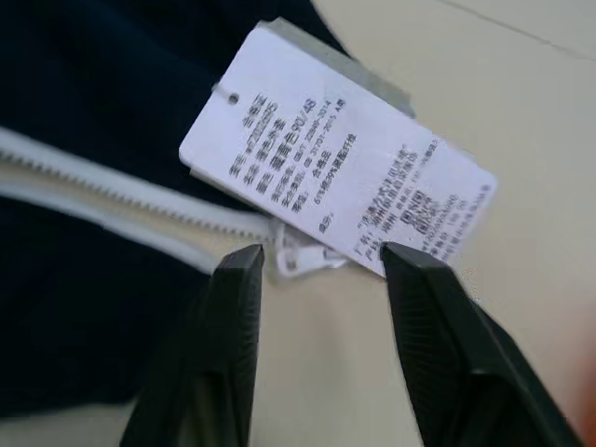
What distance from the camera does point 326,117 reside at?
0.466 feet

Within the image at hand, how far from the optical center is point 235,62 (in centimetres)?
14.1

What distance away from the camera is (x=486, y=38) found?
0.225 m

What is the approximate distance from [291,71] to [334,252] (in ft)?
0.240

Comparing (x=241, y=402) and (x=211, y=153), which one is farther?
(x=211, y=153)

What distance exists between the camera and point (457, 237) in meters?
0.149

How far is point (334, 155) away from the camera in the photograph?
142 millimetres

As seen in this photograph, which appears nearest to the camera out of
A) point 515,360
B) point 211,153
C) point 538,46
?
point 515,360

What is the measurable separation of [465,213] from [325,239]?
0.195ft

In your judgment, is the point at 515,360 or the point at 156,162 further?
the point at 156,162

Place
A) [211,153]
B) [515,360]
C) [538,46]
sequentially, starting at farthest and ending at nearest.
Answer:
[538,46] > [211,153] > [515,360]

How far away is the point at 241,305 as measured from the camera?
0.067 m

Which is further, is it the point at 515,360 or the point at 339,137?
the point at 339,137

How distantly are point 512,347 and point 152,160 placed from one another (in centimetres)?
12.4

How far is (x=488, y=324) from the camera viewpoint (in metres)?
0.063

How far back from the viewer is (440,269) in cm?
7.5

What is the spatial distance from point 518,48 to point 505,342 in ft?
0.771

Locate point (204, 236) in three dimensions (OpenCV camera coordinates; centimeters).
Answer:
(-3.4, 0.5, 14.0)

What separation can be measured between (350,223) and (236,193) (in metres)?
0.045

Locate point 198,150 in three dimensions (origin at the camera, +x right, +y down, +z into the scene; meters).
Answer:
(-0.035, -0.027, 0.135)

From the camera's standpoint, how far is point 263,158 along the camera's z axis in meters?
0.137

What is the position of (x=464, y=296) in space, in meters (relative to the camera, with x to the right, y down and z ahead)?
(0.032, 0.014, 0.068)
